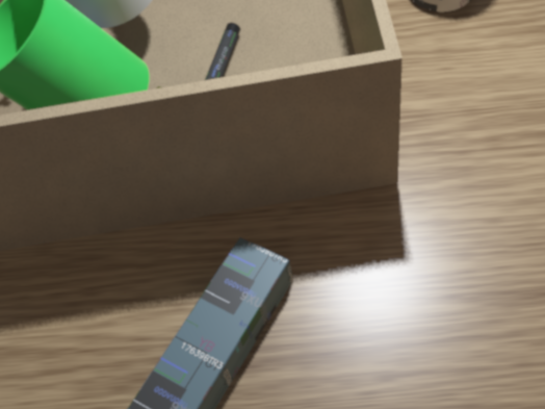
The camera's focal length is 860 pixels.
lens-to-surface at (x=169, y=355) distance:
651 millimetres
lens-to-surface at (x=410, y=161) distance:
759 millimetres
Euclidean distance the surface at (x=410, y=161) to the box seen at (x=196, y=367):
266 millimetres
the surface at (x=130, y=95) to the mug seen at (x=51, y=53) dist:
70 millimetres
lens-to-box seen at (x=196, y=367) distance:
644 millimetres
